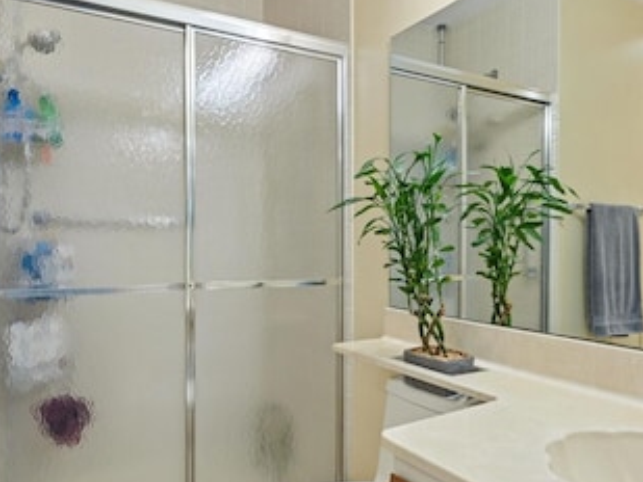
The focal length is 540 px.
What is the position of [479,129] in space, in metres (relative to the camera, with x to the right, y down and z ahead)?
(0.45, -0.31, 1.49)

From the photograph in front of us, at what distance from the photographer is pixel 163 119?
1.83 metres

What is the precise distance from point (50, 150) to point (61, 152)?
0.09 ft

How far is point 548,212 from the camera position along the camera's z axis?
127cm

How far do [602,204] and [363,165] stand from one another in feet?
3.20

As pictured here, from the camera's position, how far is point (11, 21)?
63.7 inches

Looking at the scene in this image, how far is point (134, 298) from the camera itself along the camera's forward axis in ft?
5.89

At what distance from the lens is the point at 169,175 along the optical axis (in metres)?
1.84

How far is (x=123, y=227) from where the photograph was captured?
5.84 feet

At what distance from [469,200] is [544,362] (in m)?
0.48

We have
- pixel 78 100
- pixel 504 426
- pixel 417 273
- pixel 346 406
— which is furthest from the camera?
pixel 346 406

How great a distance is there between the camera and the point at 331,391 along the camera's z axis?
2.12 m

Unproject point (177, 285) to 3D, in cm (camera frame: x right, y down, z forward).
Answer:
(-48, 15, 186)

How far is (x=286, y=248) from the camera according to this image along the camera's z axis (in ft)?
6.74

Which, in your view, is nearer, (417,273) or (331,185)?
(417,273)

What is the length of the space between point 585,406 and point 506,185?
1.82 feet

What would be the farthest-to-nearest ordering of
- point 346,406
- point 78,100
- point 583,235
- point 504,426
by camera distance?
point 346,406 > point 78,100 > point 583,235 > point 504,426

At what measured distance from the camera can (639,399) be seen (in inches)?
40.6

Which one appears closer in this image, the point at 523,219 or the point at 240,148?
the point at 523,219

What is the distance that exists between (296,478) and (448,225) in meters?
1.20

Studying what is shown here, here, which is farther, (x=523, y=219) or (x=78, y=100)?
(x=78, y=100)

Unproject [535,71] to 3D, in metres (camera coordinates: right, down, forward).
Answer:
(0.54, -0.42, 1.32)

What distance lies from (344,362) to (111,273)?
3.02 ft
